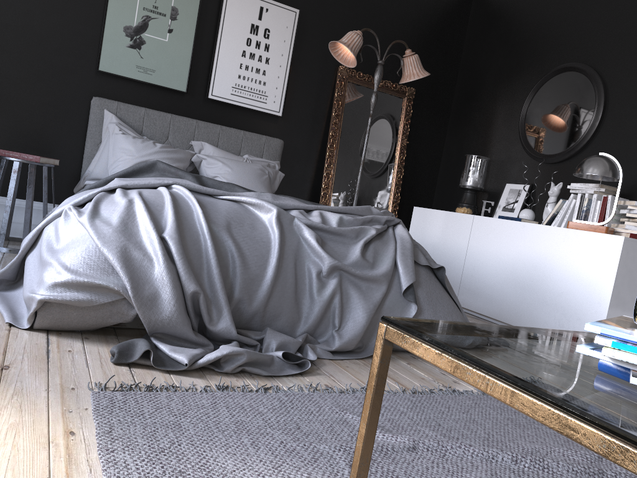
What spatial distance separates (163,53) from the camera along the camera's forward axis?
496 cm

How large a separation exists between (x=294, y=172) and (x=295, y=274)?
3101 mm

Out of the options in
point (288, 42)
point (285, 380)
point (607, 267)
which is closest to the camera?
point (285, 380)

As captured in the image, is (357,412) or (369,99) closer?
(357,412)

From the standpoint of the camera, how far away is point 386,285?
9.70 ft

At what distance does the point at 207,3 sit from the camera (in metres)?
5.11

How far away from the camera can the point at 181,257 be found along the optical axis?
2.41 metres

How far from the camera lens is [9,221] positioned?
174 inches

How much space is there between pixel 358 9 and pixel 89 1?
264cm

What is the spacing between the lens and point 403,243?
3169 millimetres

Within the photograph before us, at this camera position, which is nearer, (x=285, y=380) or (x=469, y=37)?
(x=285, y=380)

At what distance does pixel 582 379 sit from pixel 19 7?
5115mm

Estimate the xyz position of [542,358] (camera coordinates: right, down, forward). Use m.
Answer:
(0.34, 0.17, 0.85)

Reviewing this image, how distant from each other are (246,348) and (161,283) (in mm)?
475

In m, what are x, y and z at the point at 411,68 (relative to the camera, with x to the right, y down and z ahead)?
(0.90, -1.75, 5.34)

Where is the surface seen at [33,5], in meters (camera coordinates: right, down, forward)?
(-2.33, -2.00, 4.51)

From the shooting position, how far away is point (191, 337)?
2.35 metres

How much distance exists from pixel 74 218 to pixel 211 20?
326 cm

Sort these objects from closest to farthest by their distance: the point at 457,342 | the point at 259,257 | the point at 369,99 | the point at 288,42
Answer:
the point at 457,342, the point at 259,257, the point at 288,42, the point at 369,99

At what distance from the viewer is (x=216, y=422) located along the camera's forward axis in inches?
68.2

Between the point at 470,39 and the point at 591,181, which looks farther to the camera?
the point at 470,39

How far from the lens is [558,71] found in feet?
16.8

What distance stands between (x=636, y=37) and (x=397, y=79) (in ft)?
7.74
